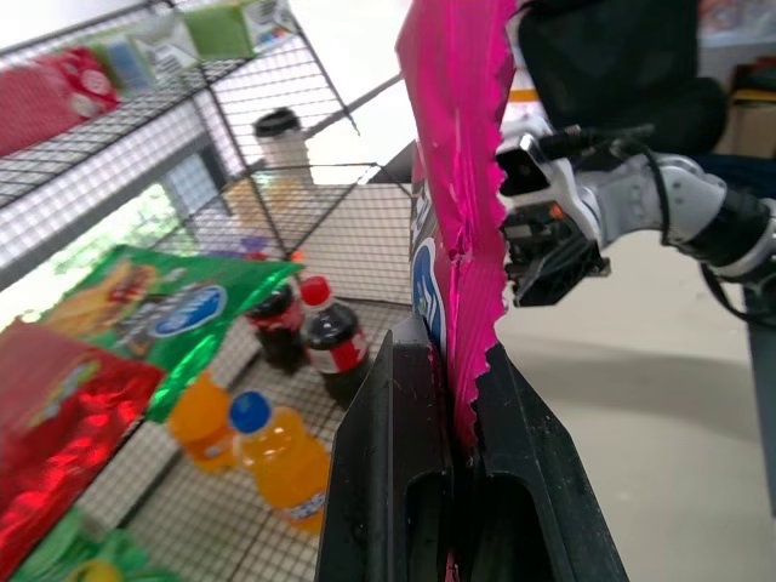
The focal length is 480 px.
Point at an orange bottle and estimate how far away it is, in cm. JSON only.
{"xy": [286, 461], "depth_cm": 35.6}
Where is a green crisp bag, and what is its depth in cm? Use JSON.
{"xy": [163, 309], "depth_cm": 32.8}
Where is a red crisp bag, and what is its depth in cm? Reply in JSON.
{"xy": [70, 397], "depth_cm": 26.2}
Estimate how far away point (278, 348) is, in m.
0.553
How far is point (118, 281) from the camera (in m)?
0.373
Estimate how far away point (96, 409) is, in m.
0.253
